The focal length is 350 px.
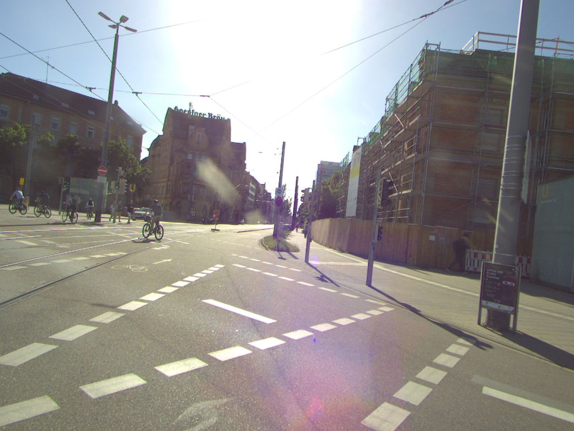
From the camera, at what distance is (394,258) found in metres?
18.4

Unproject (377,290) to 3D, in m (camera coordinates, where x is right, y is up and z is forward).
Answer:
(2.59, -2.05, 9.97)

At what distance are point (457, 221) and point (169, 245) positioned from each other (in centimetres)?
1640

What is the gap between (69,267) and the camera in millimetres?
7619

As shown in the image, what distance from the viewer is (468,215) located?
19985 mm

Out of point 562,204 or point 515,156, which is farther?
point 562,204

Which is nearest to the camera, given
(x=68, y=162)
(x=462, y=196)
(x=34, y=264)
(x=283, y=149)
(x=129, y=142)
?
(x=34, y=264)

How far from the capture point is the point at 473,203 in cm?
2109

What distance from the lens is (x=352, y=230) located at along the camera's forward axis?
69.9ft

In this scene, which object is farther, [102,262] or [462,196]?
[462,196]

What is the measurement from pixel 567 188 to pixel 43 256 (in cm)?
1729

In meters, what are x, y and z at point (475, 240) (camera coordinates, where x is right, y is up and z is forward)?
(9.31, -1.17, 17.17)

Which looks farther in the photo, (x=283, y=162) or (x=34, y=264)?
(x=283, y=162)

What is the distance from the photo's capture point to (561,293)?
1197 centimetres

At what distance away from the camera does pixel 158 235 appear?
16.9 meters

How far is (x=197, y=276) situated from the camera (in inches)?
341

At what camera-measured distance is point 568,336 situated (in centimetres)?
676

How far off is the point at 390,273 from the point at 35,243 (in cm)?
1197

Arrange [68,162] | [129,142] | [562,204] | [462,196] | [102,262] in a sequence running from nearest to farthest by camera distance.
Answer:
1. [102,262]
2. [562,204]
3. [462,196]
4. [68,162]
5. [129,142]

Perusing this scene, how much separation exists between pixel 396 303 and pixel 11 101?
67720 millimetres

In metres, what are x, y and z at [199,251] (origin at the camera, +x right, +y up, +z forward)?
(-3.47, -1.41, 14.20)

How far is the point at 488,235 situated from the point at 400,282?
8343 millimetres

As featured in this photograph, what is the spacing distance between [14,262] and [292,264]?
9022mm
